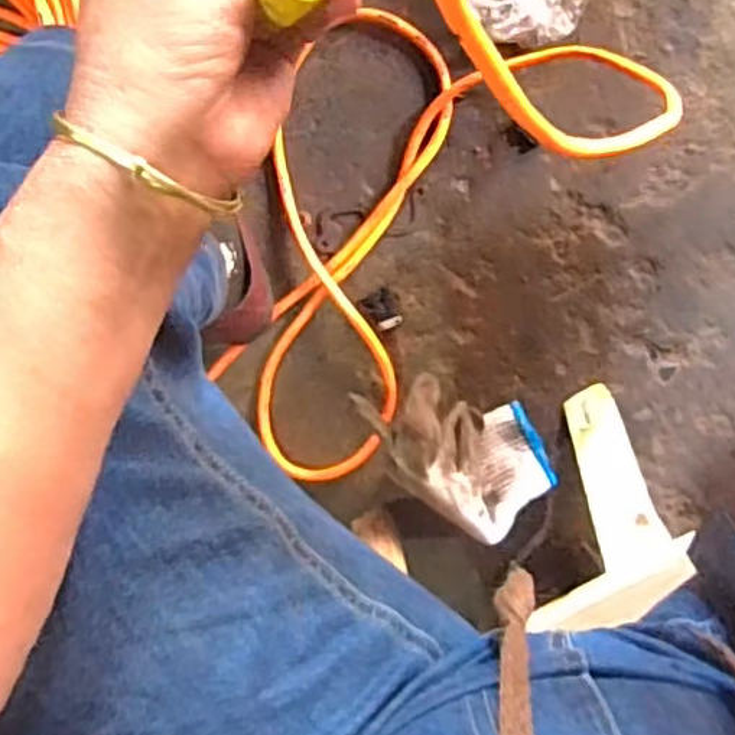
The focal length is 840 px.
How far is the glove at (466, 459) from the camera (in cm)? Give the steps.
Endpoints: (352, 395), (503, 542)
True size ≈ 16.8 cm
Apparent size = √((503 − 352)² + (542 − 395)²) = 211 px
Distance from the camera = focal length × true size / apparent size = 840 × 16.8 / 211 = 66.9 cm
